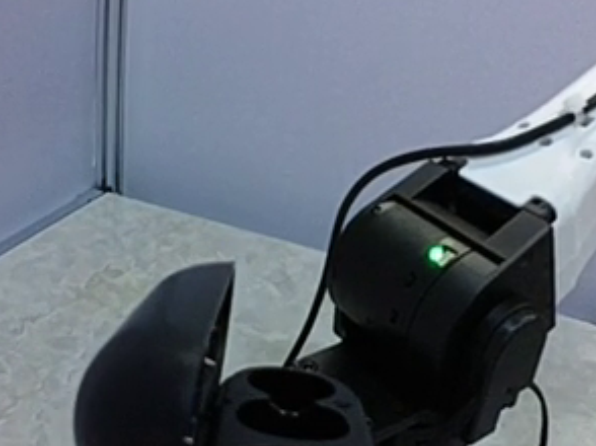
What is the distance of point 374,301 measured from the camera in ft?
0.83

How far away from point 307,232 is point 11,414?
50.3 cm

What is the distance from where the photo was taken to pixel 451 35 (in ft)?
2.52

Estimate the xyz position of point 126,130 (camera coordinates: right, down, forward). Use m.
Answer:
(-0.250, -0.135, 0.985)

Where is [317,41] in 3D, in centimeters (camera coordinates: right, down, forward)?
(2.4, -22.3, 83.0)

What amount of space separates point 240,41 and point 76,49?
219 millimetres

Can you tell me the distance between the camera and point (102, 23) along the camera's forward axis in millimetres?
900

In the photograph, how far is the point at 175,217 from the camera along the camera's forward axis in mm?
893

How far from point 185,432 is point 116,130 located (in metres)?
0.95

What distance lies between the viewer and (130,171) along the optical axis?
101.0 centimetres

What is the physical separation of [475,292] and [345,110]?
645mm

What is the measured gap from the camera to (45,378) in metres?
0.57

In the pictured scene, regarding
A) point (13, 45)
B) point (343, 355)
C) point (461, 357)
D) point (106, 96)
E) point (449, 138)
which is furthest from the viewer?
point (106, 96)

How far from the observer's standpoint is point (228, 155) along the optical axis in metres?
0.94

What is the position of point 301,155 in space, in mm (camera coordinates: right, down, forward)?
(4, -88, 895)

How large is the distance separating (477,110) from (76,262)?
0.50 metres

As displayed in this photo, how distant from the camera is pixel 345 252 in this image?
0.876ft

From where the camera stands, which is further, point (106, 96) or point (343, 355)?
point (106, 96)

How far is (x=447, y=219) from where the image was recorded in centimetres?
25.4

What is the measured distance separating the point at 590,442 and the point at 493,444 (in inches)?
3.85

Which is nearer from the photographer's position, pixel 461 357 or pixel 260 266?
pixel 461 357

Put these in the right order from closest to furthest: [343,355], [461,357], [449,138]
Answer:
[461,357], [343,355], [449,138]

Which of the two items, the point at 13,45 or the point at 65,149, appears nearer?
the point at 13,45
